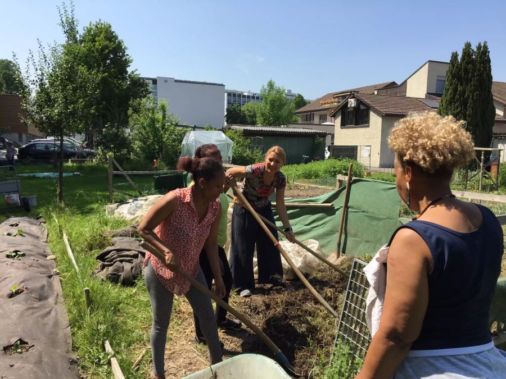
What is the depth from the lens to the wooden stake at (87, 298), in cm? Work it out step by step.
Edge pixels: (86, 287), (88, 308)
Physical size across the view ≈ 20.5 cm
Size in pixels = √((88 - 86)² + (308 - 287)²) = 21 px
Focal length ≈ 370 px
Depth = focal length × physical size / size in pixels = 370 × 20.5 / 21 = 361.2 cm
